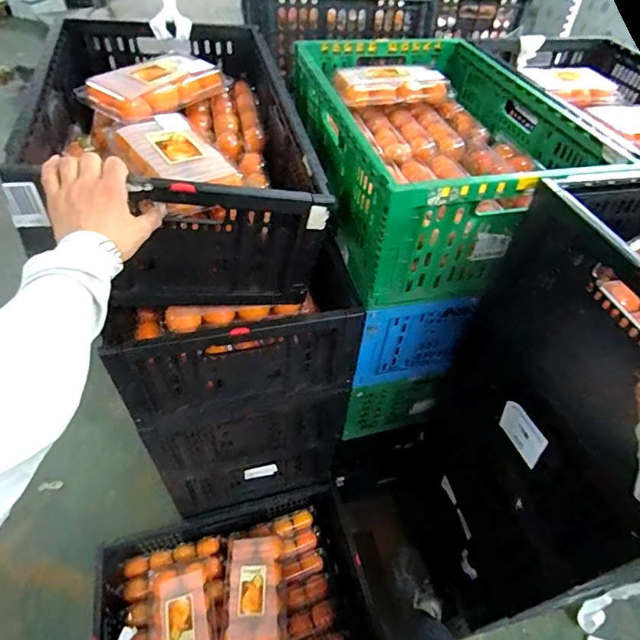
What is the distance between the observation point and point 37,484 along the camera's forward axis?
1312 millimetres

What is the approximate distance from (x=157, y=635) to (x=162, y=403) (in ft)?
1.840

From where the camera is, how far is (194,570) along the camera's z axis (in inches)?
37.97

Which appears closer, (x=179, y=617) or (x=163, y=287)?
(x=163, y=287)

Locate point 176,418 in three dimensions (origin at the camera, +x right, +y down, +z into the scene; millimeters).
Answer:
(-244, 167, 743)

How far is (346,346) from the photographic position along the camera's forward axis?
70.9cm

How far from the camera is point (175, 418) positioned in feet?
2.440

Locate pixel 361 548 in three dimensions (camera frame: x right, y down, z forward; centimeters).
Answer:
(10.4, 57.3, 109.3)

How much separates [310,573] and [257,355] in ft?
2.022

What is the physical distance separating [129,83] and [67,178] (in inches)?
13.92

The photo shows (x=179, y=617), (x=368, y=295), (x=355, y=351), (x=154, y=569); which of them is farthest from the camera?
(x=154, y=569)

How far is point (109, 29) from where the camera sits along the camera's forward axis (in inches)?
31.86

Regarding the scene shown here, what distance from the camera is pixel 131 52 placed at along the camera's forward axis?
33.41 inches

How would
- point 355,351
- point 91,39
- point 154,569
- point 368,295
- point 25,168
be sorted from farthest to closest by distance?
1. point 154,569
2. point 91,39
3. point 355,351
4. point 368,295
5. point 25,168

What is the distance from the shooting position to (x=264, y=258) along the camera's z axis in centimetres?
63.6

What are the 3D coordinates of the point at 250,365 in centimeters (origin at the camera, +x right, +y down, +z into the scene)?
(-11.3, 7.5, 70.5)

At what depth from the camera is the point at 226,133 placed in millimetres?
770

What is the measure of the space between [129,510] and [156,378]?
0.991 metres

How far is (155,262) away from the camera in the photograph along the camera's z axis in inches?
23.66

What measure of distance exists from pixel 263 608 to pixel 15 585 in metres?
0.803

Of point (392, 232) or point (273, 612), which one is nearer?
point (392, 232)

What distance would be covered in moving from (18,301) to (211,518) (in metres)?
0.806

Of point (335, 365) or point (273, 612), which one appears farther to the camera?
point (273, 612)
